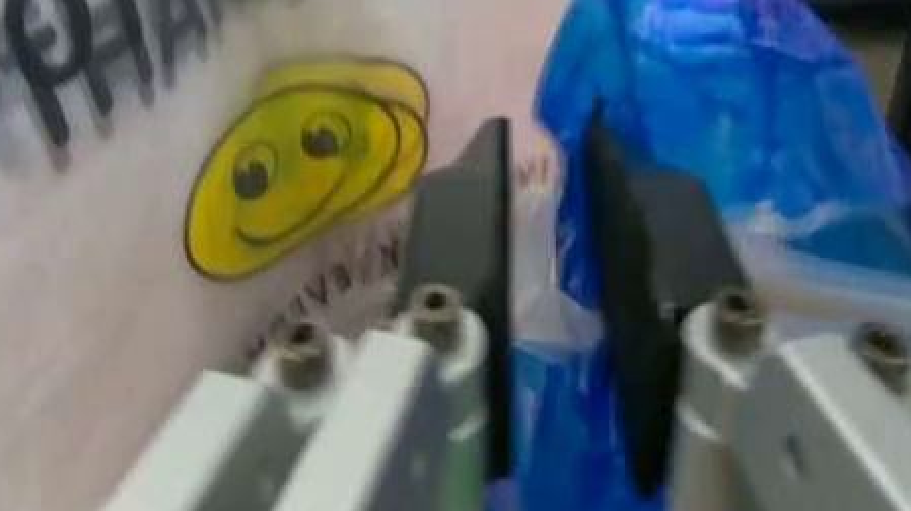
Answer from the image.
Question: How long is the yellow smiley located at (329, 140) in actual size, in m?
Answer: 0.113 m

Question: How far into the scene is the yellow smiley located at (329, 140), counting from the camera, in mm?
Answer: 310 mm

